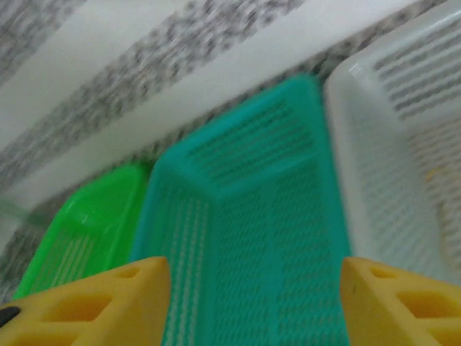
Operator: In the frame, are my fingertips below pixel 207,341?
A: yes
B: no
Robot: B: no
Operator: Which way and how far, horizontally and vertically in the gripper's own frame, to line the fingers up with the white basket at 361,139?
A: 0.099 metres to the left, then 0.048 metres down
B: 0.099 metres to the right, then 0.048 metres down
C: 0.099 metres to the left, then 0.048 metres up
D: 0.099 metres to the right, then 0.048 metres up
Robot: B: 0.099 metres to the right, then 0.048 metres down
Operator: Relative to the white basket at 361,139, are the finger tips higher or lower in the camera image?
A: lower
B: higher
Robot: A: lower
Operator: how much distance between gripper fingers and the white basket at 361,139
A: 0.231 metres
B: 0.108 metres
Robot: A: 0.231 metres
